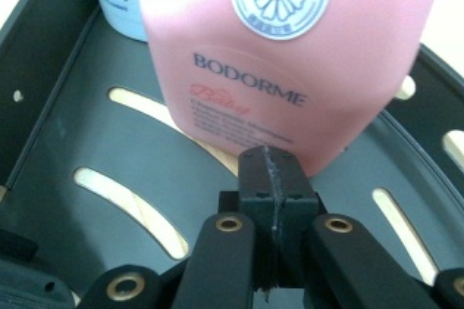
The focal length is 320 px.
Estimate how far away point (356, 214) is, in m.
0.127
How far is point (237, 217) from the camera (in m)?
0.073
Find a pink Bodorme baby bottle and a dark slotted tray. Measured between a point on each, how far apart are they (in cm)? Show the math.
Pink Bodorme baby bottle: at (284, 58), depth ≈ 7.5 cm
Dark slotted tray: at (72, 131), depth ≈ 13.4 cm
Gap in the image plane ≈ 8.0 cm
Depth gap = 13.4 − 7.5 = 5.9 cm
Total distance = √(gap in the image plane² + depth gap²) = √(8.0² + 5.9²) = 9.9 cm
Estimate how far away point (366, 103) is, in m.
0.078
